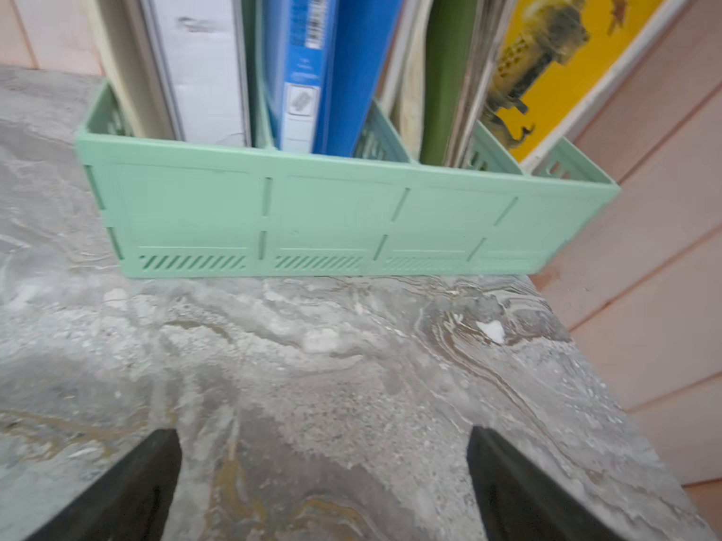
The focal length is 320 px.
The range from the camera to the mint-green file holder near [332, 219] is 18.6 cm.
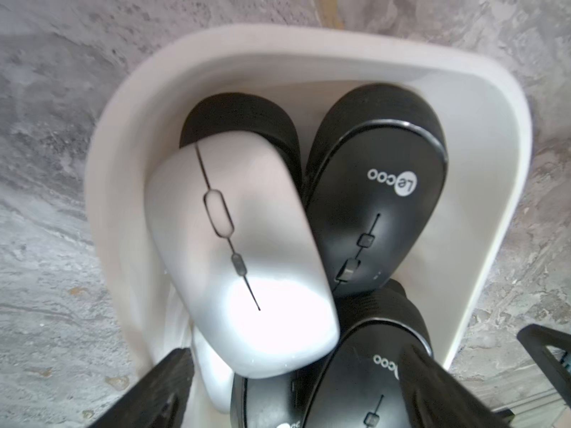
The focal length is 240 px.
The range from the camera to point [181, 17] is 10.5 cm.
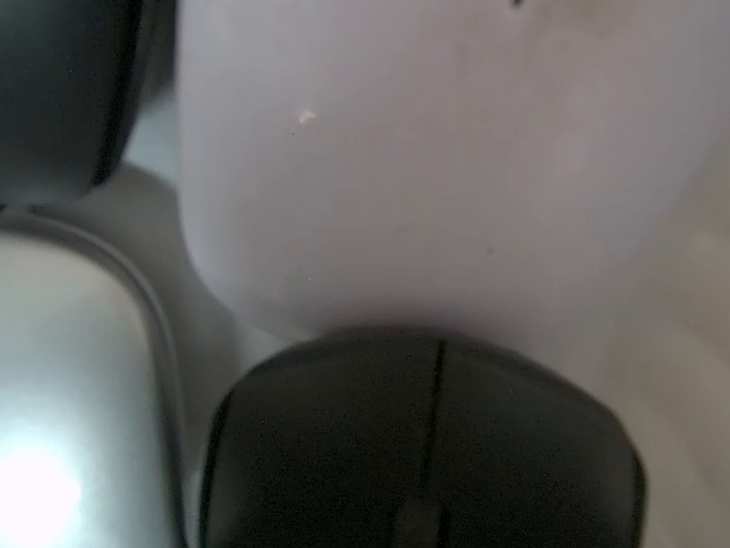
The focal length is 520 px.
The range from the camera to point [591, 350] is 9.4 cm.
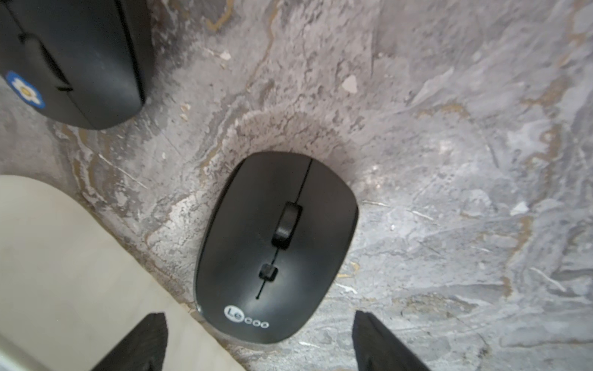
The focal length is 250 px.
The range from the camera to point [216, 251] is 10.1 cm.
